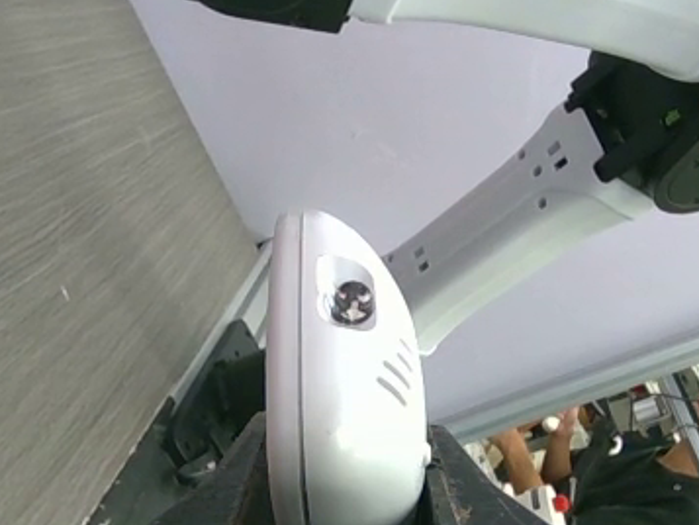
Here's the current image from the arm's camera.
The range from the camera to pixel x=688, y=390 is 1.03 m.
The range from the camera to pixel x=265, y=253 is 0.82 m.
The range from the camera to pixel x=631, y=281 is 0.83 m.
